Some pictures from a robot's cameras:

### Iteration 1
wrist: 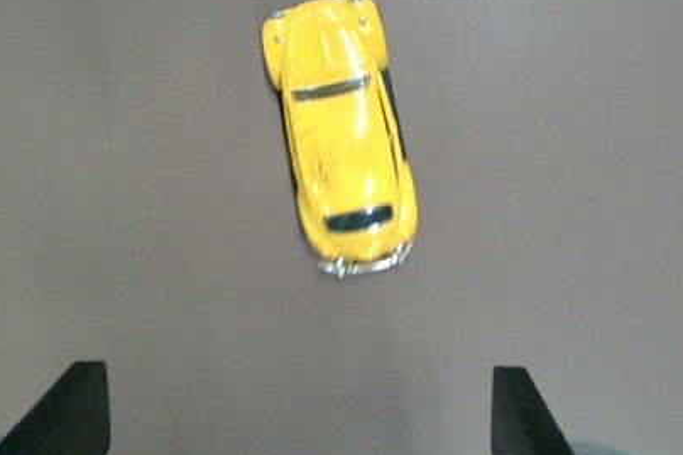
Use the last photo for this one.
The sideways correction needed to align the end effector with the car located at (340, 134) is 8 millimetres to the right.

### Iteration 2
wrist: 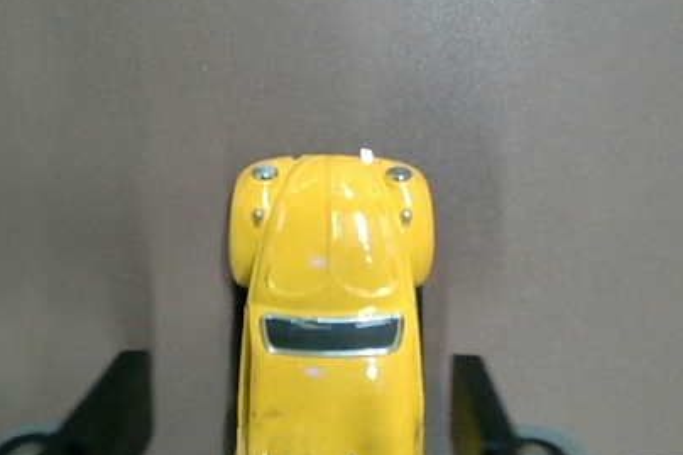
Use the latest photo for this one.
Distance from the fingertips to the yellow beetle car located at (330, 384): 39 millimetres.
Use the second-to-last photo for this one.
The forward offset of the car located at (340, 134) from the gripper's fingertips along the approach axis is 79 millimetres.
